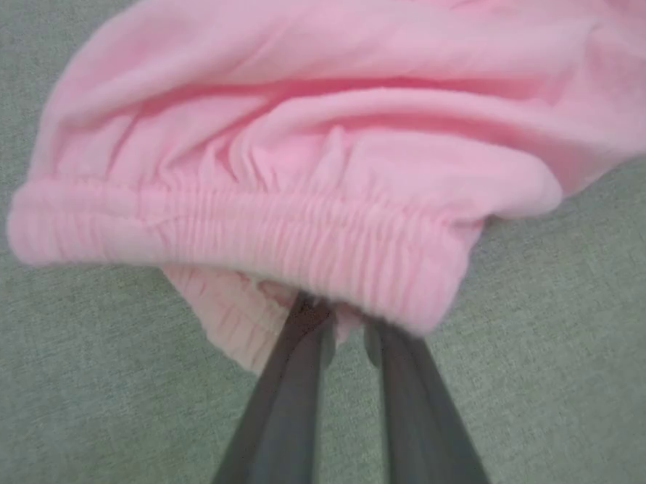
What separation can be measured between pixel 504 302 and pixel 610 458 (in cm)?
7.8

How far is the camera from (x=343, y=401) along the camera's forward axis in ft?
0.453

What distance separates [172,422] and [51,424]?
44 mm

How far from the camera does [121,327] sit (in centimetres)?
14.0

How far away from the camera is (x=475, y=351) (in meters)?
0.146

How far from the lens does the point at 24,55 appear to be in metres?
0.172

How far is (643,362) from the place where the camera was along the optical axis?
5.97 inches

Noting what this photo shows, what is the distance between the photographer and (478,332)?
14.8 centimetres

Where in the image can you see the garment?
(307, 234)

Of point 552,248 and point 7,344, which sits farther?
point 552,248

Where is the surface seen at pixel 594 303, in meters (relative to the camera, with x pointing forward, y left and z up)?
(0.155, -0.122, -0.028)

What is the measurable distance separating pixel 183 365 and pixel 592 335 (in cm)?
17.3

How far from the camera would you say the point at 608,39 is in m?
0.147

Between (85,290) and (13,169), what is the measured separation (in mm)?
66

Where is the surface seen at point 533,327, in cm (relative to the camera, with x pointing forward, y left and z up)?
(15.1, -9.0, -3.7)

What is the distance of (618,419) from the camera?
14.5cm

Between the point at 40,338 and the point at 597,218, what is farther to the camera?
the point at 597,218
